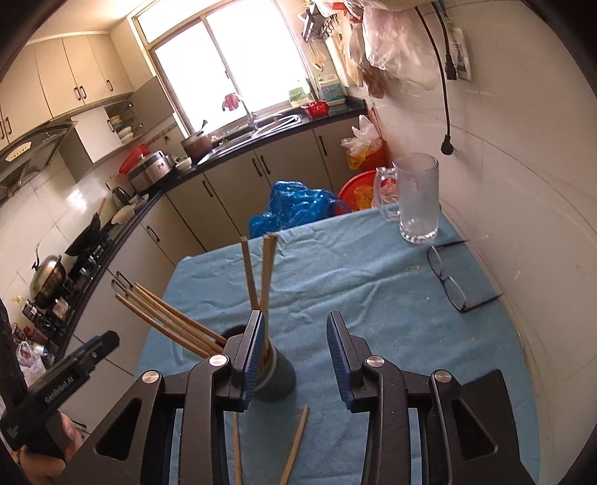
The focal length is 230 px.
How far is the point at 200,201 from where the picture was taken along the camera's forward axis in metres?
1.46

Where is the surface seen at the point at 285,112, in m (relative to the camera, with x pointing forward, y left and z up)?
(1.479, 0.069, 1.100)

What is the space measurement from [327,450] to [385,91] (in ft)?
3.49

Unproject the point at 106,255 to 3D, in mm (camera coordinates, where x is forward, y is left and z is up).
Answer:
(867, 942, 12)

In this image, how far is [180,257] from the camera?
1.46 m

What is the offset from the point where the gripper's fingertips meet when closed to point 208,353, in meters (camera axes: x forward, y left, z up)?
(0.106, 0.100, -0.075)

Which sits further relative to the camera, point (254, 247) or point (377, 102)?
point (377, 102)

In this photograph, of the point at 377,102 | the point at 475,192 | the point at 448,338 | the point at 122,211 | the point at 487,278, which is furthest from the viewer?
the point at 122,211

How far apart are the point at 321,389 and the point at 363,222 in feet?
1.14

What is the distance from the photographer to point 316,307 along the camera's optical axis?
366mm

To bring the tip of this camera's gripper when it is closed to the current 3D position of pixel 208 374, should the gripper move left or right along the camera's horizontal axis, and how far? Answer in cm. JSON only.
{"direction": "left", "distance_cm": 3.1}

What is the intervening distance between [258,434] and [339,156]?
1.36 meters

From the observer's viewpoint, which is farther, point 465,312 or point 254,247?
point 254,247

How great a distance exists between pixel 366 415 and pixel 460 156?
580 mm

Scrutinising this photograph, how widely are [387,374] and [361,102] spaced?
4.594ft

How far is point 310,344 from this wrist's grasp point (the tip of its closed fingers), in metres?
0.21

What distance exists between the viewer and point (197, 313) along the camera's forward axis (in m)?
0.45

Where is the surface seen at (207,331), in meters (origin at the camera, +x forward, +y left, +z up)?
(0.246, 0.102, -0.087)

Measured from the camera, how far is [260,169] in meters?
1.32

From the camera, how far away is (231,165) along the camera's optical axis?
4.249 ft

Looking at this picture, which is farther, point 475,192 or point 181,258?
point 181,258

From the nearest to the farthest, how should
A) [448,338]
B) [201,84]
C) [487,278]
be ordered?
[448,338] < [487,278] < [201,84]

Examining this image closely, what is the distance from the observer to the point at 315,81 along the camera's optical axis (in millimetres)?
1285

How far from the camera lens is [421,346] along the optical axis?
259mm

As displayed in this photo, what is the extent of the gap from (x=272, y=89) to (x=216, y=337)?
1866mm

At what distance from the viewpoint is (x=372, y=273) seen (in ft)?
1.22

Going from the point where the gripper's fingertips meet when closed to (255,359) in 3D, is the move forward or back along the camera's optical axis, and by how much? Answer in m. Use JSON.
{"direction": "back", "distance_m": 0.042}
